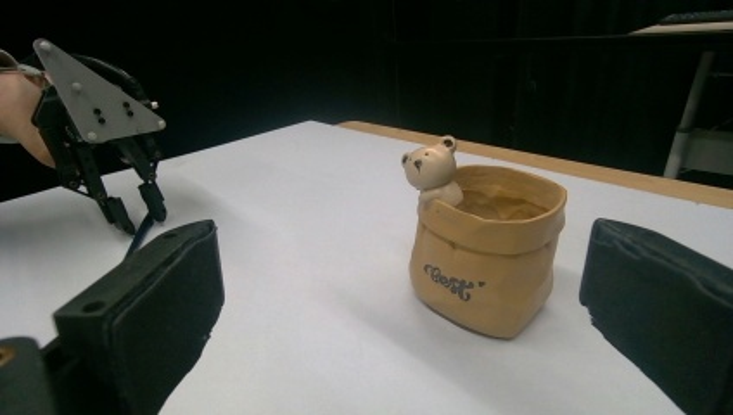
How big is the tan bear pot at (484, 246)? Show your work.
Real size ≈ 9.7 cm
Edge pixels: (470, 328), (500, 169)
Apparent size = sqrt((500 - 470)^2 + (328 - 169)^2) = 162 px
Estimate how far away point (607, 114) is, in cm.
163.3
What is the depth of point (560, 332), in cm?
21.0
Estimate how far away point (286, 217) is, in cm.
36.7
